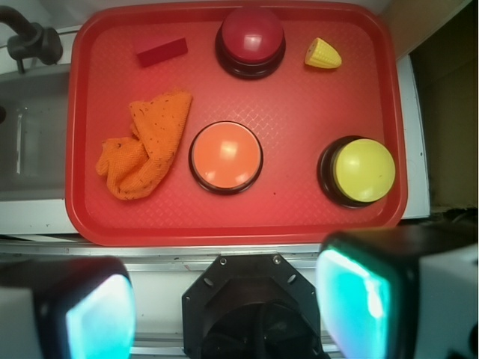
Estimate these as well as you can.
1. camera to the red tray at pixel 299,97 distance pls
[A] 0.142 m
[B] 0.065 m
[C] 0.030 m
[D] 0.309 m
D
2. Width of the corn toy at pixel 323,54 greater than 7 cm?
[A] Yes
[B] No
B
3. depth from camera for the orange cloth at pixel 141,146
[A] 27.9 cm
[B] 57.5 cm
A
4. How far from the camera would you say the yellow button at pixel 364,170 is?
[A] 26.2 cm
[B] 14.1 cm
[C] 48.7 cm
A
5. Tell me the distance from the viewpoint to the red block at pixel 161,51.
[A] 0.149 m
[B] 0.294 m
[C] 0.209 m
B
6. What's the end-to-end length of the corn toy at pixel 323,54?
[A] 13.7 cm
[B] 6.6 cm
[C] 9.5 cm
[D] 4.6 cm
D
